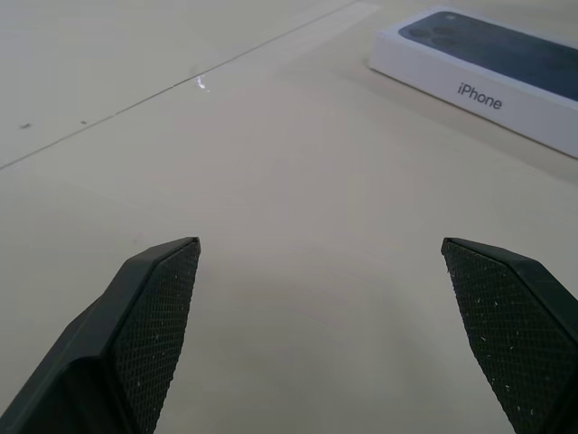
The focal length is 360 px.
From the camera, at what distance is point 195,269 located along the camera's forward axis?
0.319ft

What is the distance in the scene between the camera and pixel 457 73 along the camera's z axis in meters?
0.24

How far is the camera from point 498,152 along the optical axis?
8.44 inches

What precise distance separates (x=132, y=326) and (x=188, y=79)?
9.53 inches

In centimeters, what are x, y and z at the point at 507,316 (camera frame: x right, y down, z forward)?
(4.6, 2.0, 7.4)

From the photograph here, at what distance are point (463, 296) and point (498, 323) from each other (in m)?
0.01

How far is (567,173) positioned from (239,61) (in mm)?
237

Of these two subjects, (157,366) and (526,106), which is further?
(526,106)

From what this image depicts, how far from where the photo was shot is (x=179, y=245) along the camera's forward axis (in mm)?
89

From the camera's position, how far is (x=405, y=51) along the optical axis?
256mm

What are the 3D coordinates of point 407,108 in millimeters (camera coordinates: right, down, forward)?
(81, -75, 243)

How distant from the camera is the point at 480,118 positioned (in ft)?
0.78

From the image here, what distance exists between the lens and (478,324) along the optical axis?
0.08 metres

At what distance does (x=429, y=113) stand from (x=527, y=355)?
0.20 metres

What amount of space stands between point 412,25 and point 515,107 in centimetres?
10.8

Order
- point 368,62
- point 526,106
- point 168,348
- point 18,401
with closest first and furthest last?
point 18,401 < point 168,348 < point 526,106 < point 368,62

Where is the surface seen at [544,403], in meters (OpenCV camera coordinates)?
(0.045, 0.033, 0.062)

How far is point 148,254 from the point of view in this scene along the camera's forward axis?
0.08 metres

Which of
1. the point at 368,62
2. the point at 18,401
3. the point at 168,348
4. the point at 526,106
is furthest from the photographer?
the point at 368,62

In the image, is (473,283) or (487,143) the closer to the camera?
(473,283)

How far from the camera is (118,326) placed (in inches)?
2.31

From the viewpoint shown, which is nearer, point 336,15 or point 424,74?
point 424,74

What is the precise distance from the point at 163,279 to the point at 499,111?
23.8 centimetres
